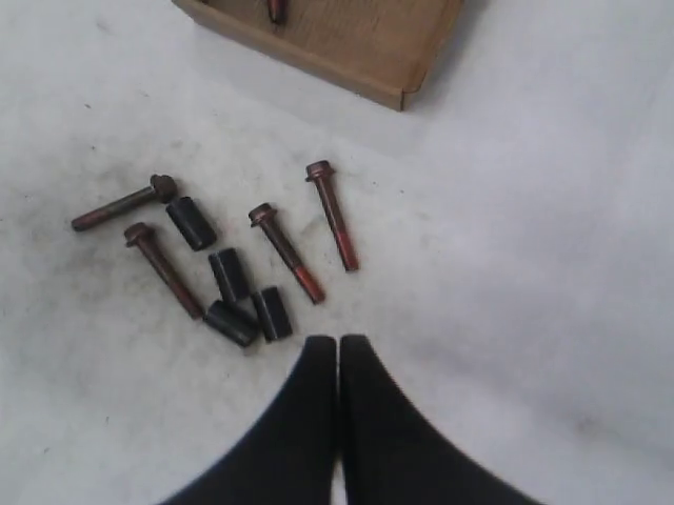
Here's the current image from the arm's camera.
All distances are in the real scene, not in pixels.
Query: distance between the spot at (244, 130) and the spot at (265, 149)?
Result: 1.9 cm.
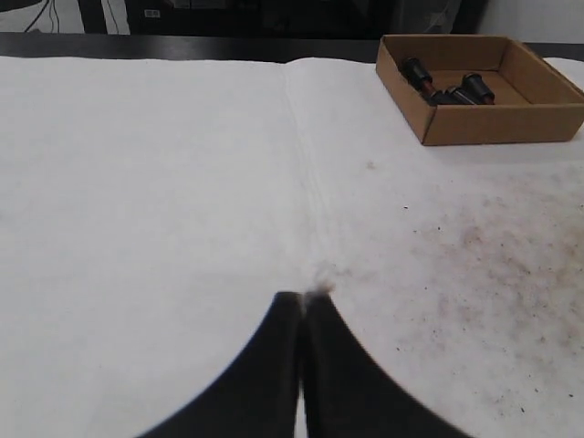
Query: distance between the spot at (393, 109) and the spot at (24, 170)?
Result: 32.7 cm.
